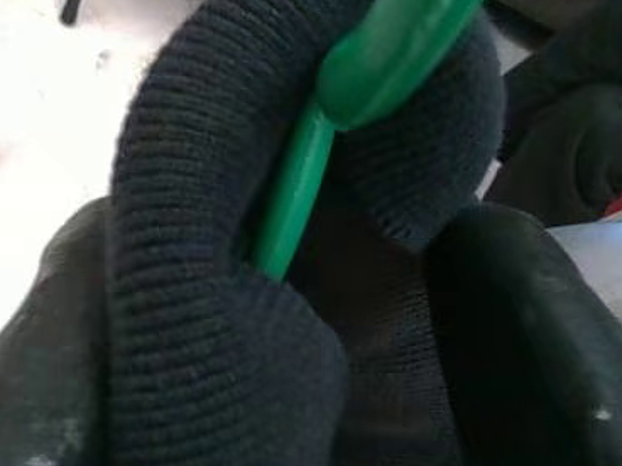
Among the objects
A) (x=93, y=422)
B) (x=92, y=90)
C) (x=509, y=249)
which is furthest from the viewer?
(x=92, y=90)

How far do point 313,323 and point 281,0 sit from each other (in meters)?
0.031

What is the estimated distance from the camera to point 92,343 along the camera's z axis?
6.1 cm

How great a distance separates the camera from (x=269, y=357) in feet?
0.201

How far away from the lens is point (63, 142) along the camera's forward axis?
899 millimetres

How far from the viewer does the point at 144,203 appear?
0.192ft

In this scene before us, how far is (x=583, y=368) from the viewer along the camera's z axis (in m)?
0.064

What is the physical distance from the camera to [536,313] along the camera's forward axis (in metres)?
0.071

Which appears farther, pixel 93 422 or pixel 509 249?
pixel 509 249

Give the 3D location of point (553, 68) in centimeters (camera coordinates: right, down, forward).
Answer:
(29.6, -20.3, 85.8)

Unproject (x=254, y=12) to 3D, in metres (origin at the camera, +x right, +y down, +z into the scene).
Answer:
(-0.005, -0.021, 0.062)

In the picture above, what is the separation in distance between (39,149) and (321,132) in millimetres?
899

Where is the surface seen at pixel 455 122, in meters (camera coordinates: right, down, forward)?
(0.015, -0.012, 0.073)

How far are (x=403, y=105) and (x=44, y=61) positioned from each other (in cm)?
98.7

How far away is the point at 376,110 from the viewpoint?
0.064 metres

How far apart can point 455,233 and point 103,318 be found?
4.6 centimetres

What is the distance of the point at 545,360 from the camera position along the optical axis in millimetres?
67

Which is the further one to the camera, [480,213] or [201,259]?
[480,213]

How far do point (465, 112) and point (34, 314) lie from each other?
1.91 inches

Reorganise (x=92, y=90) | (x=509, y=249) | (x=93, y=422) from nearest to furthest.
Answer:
(x=93, y=422) → (x=509, y=249) → (x=92, y=90)

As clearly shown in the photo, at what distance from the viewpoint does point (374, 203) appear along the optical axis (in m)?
0.079

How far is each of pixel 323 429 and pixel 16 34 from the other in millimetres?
1022
